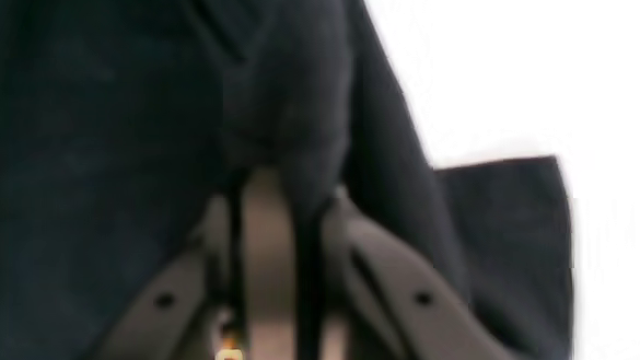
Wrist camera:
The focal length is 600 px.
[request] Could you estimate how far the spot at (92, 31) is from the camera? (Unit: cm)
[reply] 15.9 cm.
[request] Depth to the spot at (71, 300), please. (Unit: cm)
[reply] 15.8 cm.
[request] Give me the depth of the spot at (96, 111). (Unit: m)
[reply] 0.159 m.
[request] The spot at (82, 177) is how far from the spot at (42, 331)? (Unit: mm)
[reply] 43 mm.
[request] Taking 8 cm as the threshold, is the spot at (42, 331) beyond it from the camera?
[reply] Yes.
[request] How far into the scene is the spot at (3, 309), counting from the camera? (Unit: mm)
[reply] 157 mm.
